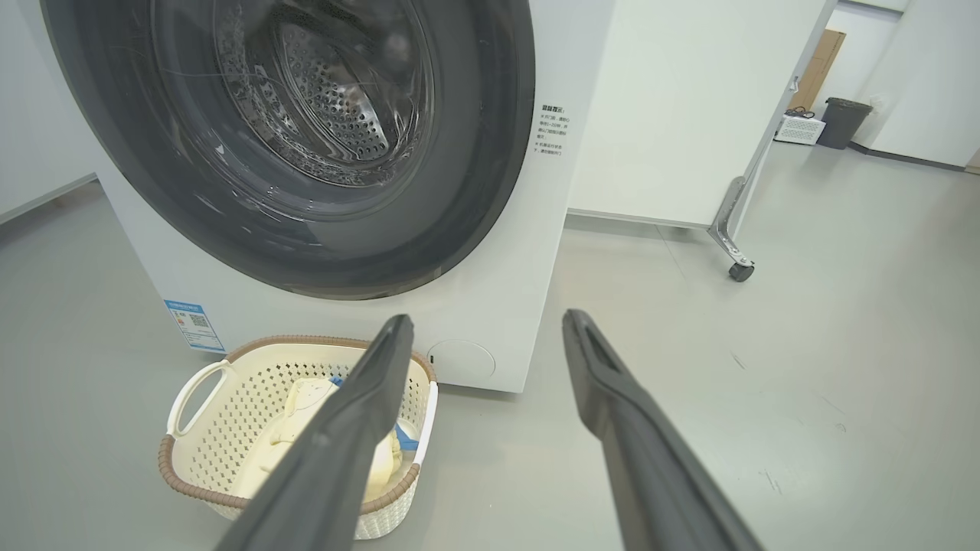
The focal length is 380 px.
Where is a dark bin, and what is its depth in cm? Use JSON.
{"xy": [845, 113], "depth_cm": 262.3}
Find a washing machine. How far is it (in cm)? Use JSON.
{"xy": [338, 136], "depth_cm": 45.6}
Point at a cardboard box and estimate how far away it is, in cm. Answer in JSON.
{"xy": [821, 71], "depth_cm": 261.7}
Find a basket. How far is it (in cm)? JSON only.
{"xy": [205, 448], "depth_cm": 45.4}
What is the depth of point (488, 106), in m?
0.340
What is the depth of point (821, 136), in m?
2.752
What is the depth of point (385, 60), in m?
0.390
